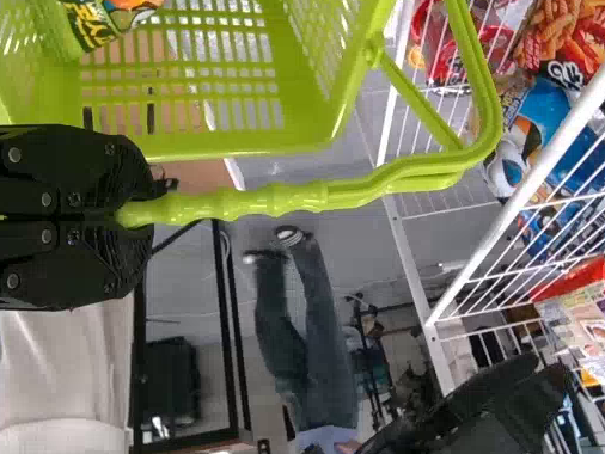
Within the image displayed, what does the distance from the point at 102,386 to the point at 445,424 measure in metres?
1.14

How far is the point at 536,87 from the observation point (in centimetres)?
56.4

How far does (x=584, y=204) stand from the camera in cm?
51.8

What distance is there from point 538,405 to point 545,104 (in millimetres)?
425

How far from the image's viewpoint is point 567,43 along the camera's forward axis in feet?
1.60

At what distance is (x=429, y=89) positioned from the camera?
0.68m

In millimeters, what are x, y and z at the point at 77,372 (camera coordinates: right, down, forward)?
(-563, 363, 1188)

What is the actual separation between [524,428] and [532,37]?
45.0 centimetres

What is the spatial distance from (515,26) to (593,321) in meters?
0.37

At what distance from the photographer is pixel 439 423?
0.31 metres

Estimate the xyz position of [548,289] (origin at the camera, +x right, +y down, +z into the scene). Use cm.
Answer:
(32.9, 8.4, 61.9)

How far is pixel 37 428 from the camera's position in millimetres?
1077

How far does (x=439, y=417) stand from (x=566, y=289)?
0.35 m

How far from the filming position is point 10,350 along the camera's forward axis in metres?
1.15

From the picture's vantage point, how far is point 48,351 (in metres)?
1.16

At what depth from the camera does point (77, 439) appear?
1.12 meters

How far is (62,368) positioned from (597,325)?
1.15m

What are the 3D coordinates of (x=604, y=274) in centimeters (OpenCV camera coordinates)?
(33.4, 5.2, 50.8)
